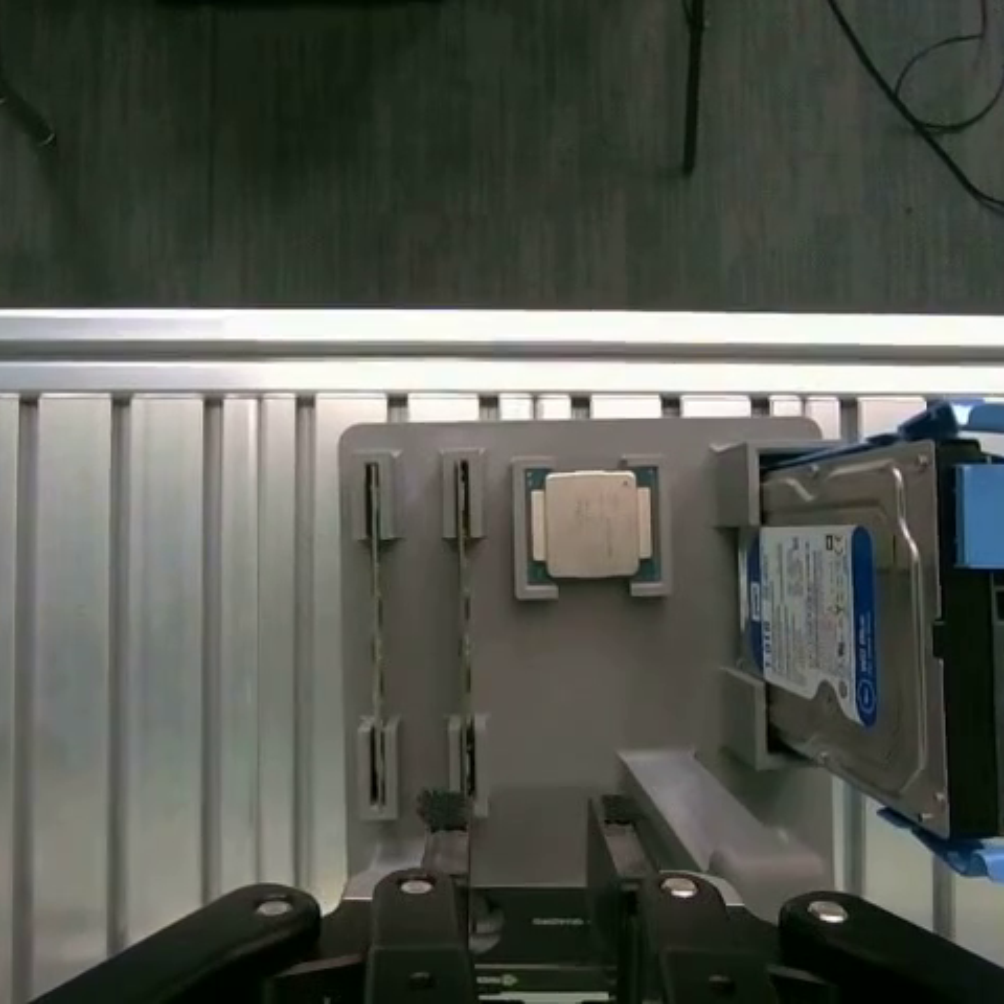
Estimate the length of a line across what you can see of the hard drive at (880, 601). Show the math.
Real span ≈ 10.1 cm
Edges: (875, 446), (888, 806)
Span in the image = √((888 − 875)² + (806 − 446)²) = 360 px
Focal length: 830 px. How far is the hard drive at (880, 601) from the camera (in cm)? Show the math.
Depth = focal length × real span / span in the image = 830 × 10.1 / 360 = 23.3 cm
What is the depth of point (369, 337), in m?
0.361
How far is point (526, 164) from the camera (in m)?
1.221
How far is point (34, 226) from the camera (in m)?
1.175
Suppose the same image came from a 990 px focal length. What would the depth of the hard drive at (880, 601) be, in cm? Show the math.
Depth = focal length × real span / span in the image = 990 × 10.1 / 360 = 27.8 cm
